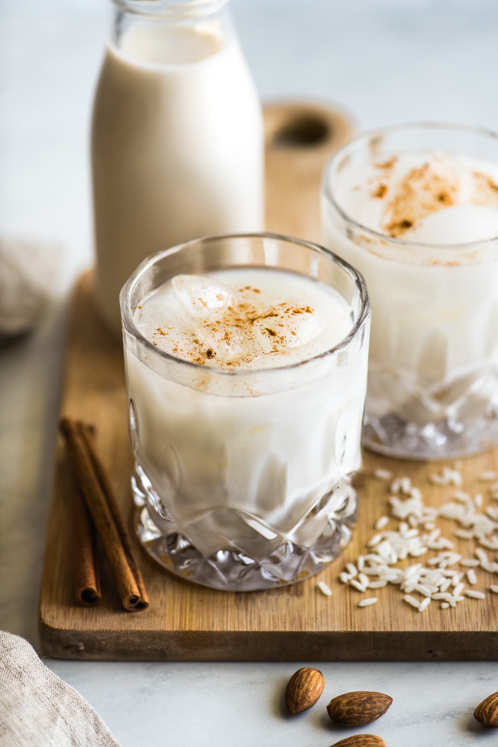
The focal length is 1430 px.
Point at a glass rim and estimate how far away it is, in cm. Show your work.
Location: (245, 372)
Edges: (122, 307), (368, 302)
Span in the image = √((368 − 122)² + (307 − 302)²) = 246 px
Actual span ≈ 8.1 cm
Distance from the camera = focal length × actual span / span in the image = 1430 × 8.1 / 246 = 47.1 cm
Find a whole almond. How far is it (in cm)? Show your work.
Location: (357, 707)
Edges: (328, 713), (392, 701)
Span in the image = √((392 − 328)² + (713 − 701)²) = 65 px
Actual span ≈ 2.1 cm
Distance from the camera = focal length × actual span / span in the image = 1430 × 2.1 / 65 = 46.2 cm
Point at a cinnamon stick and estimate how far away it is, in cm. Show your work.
Location: (104, 515)
Edges: (69, 418), (140, 609)
Span in the image = √((140 − 69)² + (609 − 418)²) = 204 px
Actual span ≈ 7.3 cm
Distance from the camera = focal length × actual span / span in the image = 1430 × 7.3 / 204 = 51.2 cm
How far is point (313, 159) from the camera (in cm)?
70.2
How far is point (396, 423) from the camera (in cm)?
56.4
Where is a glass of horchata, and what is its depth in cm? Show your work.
Location: (246, 407)
Edges: (243, 589), (246, 237)
Span in the image = √((246 − 243)² + (589 − 237)²) = 352 px
Actual span ≈ 11.8 cm
Distance from the camera = focal length × actual span / span in the image = 1430 × 11.8 / 352 = 47.9 cm
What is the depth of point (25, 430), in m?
0.577
